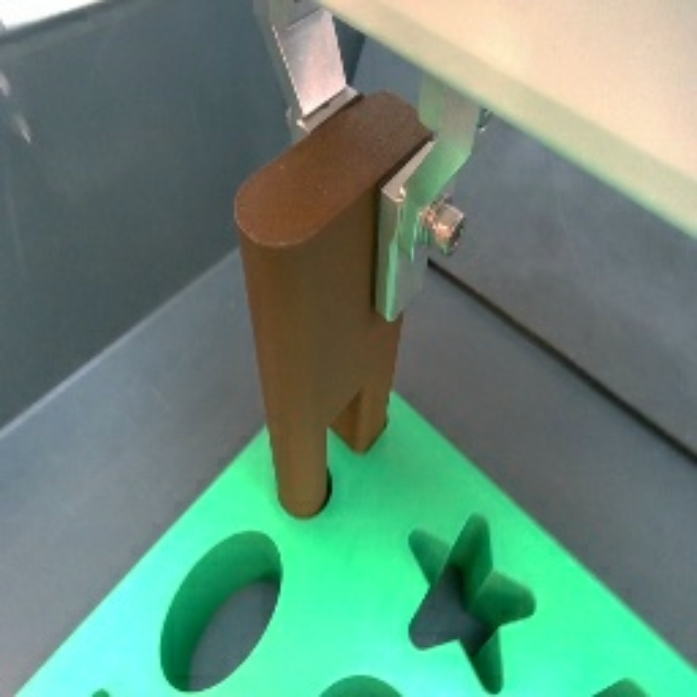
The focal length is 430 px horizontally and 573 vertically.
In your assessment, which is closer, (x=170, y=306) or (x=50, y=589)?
(x=50, y=589)

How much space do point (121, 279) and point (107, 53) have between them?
110 mm

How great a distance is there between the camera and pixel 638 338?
0.284m

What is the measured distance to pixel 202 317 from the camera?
328mm

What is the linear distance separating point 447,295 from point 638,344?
133 millimetres

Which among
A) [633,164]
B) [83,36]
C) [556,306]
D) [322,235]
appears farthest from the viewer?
[556,306]

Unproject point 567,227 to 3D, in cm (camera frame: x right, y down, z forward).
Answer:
(16.4, -6.6, 30.5)

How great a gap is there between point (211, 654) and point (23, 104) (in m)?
0.248

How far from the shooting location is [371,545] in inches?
7.57

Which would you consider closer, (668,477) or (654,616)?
(654,616)

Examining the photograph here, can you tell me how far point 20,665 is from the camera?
209 mm

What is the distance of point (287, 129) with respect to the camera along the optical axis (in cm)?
37.0

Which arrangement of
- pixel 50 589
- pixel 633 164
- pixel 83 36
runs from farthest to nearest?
pixel 83 36
pixel 50 589
pixel 633 164

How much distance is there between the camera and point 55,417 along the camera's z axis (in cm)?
27.9

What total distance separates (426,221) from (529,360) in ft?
0.774

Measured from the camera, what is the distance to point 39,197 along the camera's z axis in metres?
0.255

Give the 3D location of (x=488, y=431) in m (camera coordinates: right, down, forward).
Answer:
(0.099, 0.042, 0.284)

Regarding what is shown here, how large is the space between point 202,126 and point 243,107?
0.037 metres

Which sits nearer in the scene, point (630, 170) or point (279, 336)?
point (630, 170)

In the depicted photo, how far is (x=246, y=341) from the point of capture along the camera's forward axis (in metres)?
0.317

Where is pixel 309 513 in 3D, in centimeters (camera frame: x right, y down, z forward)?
(-1.4, 5.7, 19.4)

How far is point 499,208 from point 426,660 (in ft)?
0.833

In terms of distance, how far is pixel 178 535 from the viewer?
192 mm
